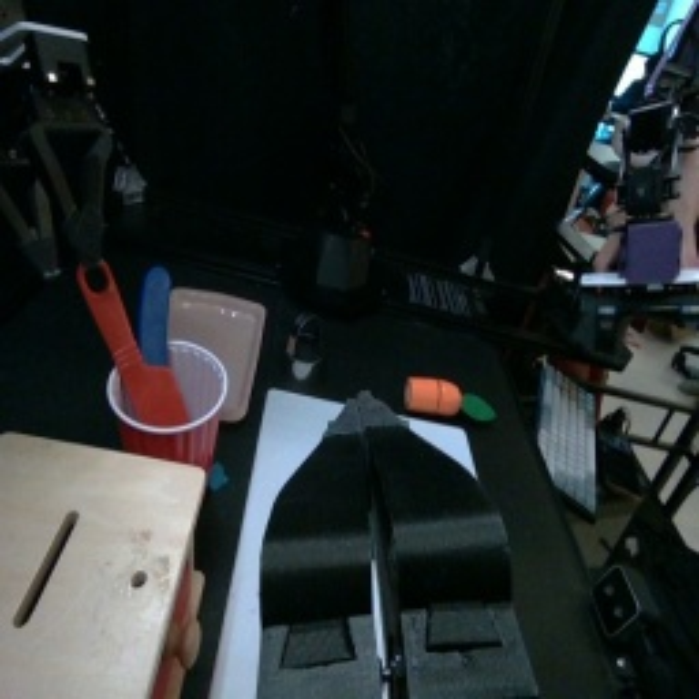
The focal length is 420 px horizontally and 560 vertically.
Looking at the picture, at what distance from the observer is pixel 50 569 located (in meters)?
0.232

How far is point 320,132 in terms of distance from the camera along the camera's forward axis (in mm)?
807

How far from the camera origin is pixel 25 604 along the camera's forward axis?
0.215 metres

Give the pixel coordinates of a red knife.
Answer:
[105, 323]

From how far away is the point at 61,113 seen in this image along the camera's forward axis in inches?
11.71

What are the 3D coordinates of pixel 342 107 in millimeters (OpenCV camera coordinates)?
(-12, -296, 664)

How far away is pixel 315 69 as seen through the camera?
760 millimetres

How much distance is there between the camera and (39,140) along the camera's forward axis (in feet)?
0.909

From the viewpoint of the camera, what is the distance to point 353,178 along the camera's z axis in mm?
678

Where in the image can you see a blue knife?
(154, 307)

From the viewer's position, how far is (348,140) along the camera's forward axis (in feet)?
2.197
